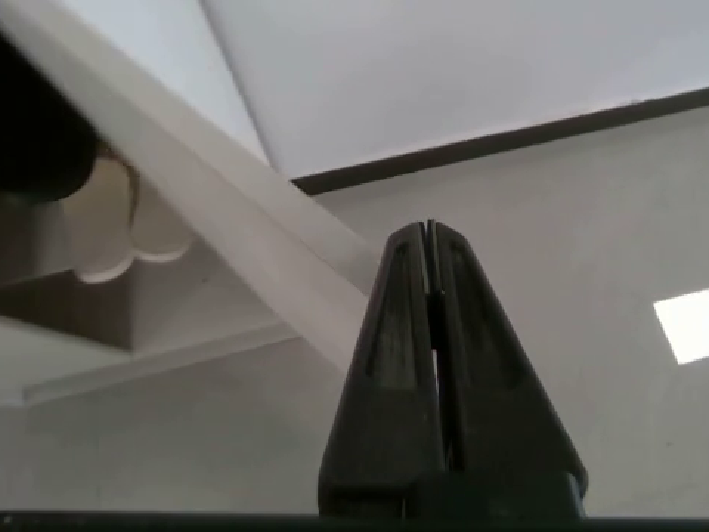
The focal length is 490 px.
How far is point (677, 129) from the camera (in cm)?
105.8
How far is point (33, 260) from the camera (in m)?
0.599
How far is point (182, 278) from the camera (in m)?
0.845
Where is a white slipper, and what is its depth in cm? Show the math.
Position in the image: (96, 207)
Edge pixels: (66, 227), (129, 213)
Apparent size = sqrt((129 - 66)^2 + (227 - 213)^2) = 65 px
Physical size: about 7.9 cm
Distance = focal length * physical size / apparent size = 490 * 7.9 / 65 = 59.6 cm
